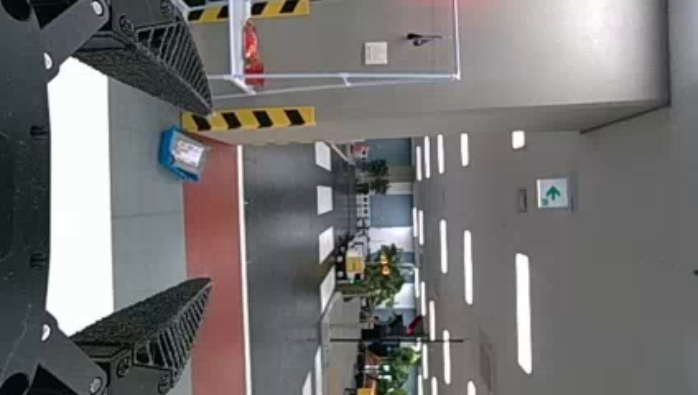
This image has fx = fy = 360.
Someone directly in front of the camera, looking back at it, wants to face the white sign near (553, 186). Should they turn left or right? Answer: Left.
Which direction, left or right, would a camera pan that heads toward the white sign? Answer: Right.
